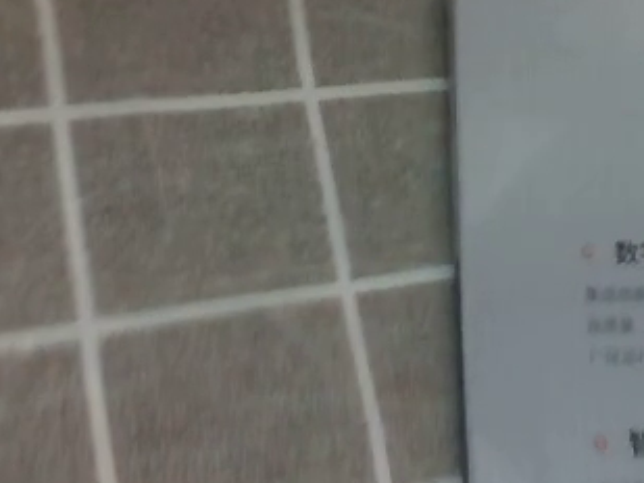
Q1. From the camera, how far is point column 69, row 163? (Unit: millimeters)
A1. 248

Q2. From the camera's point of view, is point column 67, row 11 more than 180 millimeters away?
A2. Yes

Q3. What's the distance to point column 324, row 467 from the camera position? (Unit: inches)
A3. 9.5

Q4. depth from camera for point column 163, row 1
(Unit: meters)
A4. 0.263

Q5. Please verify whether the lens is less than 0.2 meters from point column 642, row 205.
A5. No

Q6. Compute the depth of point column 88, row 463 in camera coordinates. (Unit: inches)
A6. 9.1

